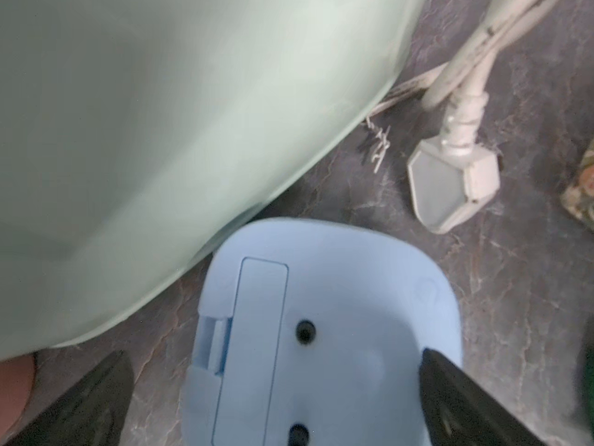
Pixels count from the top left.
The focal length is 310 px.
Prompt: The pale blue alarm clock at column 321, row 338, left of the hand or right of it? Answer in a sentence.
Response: It's right for the pale blue alarm clock at column 321, row 338.

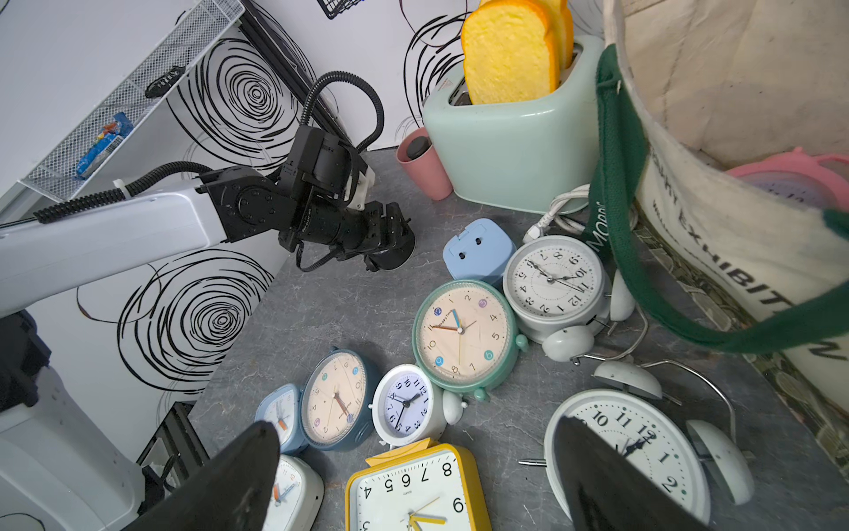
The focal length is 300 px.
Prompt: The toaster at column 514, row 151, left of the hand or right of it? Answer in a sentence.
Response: It's right for the toaster at column 514, row 151.

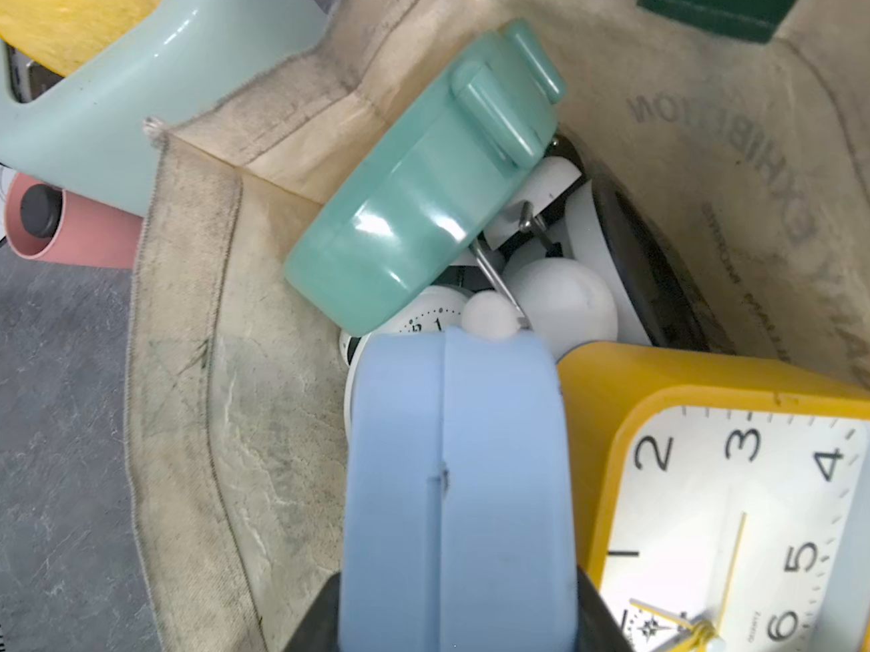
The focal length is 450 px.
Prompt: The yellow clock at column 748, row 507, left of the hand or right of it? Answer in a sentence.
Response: It's right for the yellow clock at column 748, row 507.

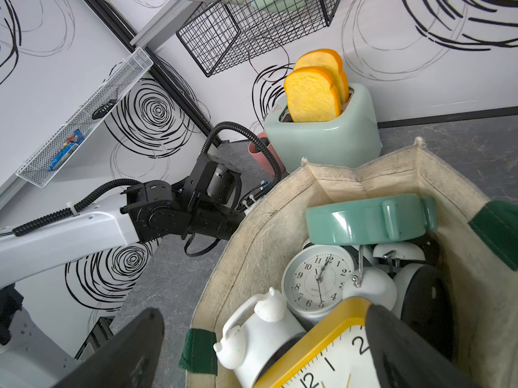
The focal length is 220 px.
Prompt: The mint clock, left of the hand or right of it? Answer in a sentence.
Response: It's right for the mint clock.

